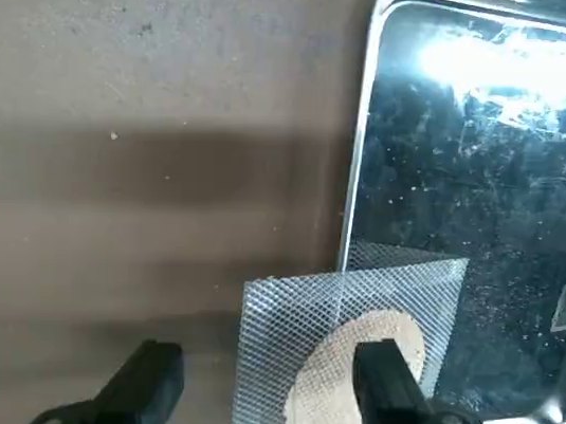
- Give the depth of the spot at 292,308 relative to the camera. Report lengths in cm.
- Somewhere near 15.7 centimeters.
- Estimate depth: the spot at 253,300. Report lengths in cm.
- Depth: 14.7 centimeters.
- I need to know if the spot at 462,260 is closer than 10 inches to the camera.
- yes
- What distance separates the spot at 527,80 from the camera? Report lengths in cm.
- The spot at 527,80 sits about 18.8 centimeters away.
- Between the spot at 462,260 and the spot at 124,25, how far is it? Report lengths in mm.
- I get 183 millimeters.
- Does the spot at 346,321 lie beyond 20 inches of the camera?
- no
